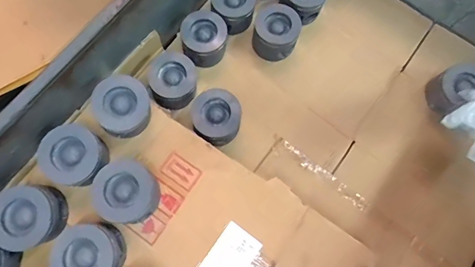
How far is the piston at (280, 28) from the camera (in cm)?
79.0
